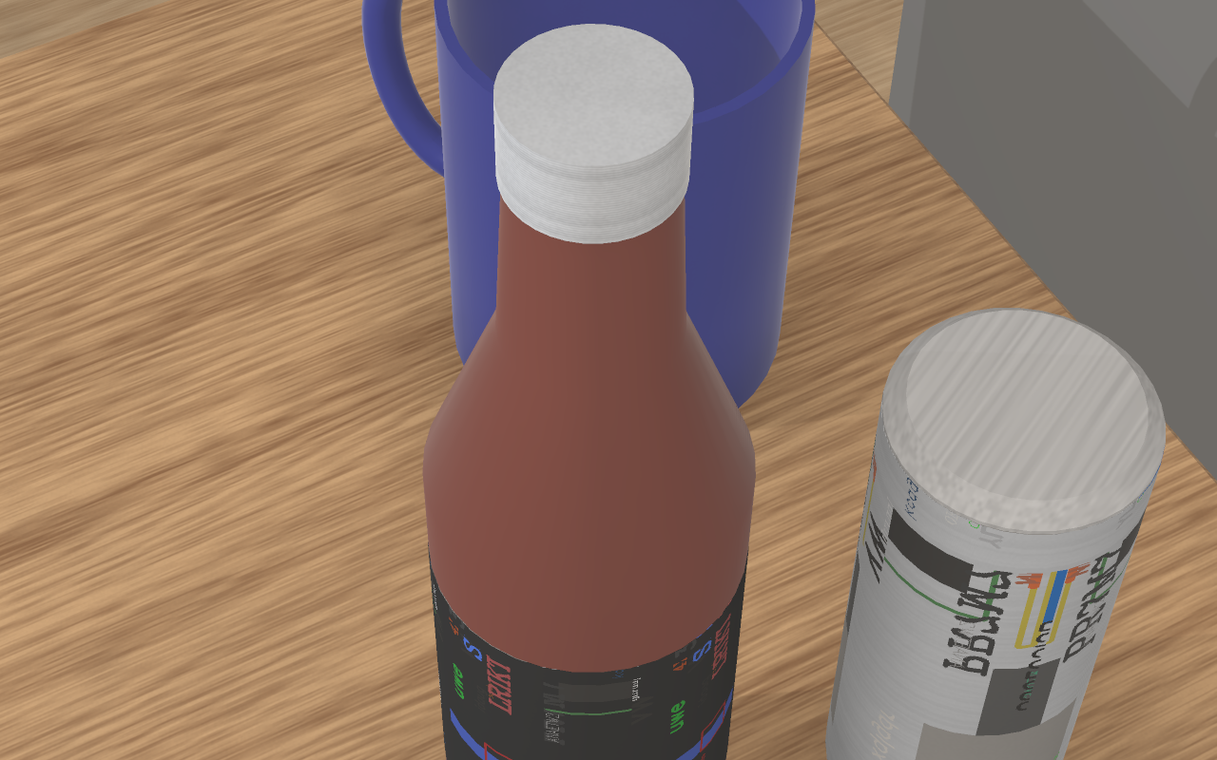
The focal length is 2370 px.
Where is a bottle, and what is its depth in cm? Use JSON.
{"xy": [589, 436], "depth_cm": 39.0}
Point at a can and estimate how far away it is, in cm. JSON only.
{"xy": [992, 539], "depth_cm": 43.3}
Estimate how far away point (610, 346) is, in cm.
37.7
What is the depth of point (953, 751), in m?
0.492
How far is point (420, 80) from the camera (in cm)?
68.2
